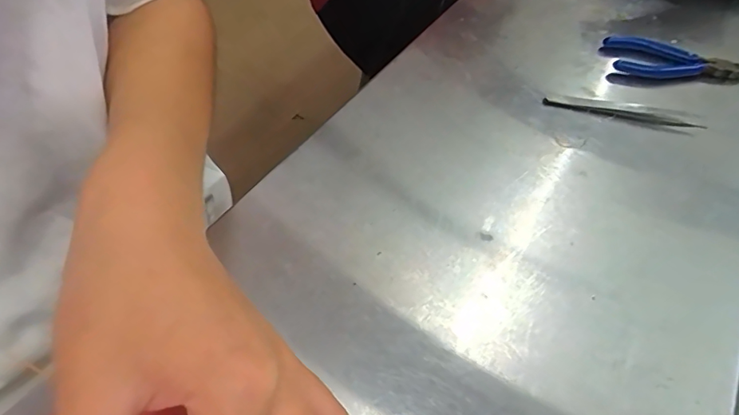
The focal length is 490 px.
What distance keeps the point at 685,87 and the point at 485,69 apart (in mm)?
176

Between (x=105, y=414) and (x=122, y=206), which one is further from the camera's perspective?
(x=122, y=206)

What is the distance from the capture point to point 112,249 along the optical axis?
0.586 ft

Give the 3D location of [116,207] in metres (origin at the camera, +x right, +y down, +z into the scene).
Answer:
(-0.097, 0.000, 0.190)

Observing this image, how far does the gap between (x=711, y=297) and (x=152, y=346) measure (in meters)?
0.32

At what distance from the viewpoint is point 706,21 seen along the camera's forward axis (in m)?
0.51

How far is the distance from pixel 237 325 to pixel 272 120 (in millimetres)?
1301

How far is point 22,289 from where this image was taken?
297 millimetres

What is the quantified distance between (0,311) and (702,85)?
555mm

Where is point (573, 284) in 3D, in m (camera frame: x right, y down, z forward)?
(0.123, 0.047, 0.299)

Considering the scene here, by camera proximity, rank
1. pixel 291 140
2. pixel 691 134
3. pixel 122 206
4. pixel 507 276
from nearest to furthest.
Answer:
pixel 122 206, pixel 507 276, pixel 691 134, pixel 291 140

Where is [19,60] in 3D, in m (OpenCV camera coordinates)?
(-0.173, -0.073, 0.245)

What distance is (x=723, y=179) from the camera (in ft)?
1.24

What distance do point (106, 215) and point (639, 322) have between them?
0.927 feet

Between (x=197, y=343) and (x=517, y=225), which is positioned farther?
(x=517, y=225)

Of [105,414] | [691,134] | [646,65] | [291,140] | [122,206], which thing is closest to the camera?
[105,414]

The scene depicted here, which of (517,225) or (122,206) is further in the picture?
(517,225)

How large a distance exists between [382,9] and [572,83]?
0.37 m

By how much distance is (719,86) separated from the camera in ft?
1.44

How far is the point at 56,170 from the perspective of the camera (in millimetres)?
301

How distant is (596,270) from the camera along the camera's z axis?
30.8 centimetres

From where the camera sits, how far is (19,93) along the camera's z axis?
0.26m

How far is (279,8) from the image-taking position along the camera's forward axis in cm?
156.8
